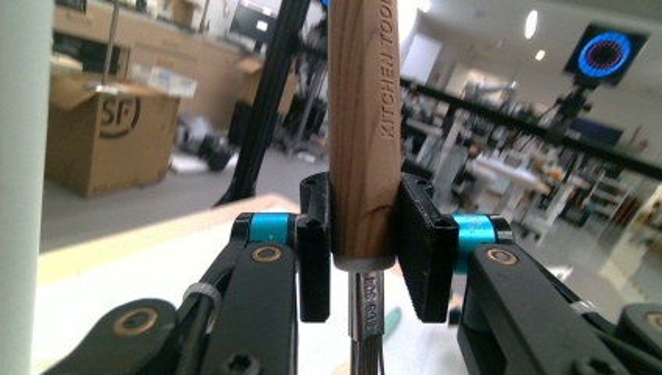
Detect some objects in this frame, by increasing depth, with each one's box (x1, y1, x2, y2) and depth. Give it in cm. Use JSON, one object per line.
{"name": "white pole", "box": [0, 0, 53, 375], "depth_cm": 11.7}
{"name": "white desk", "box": [33, 195, 467, 375], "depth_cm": 37.4}
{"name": "cardboard box", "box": [45, 73, 180, 197], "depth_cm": 158.2}
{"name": "white desk", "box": [475, 156, 550, 222], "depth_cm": 268.9}
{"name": "cardboard box", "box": [237, 58, 298, 114], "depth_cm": 305.1}

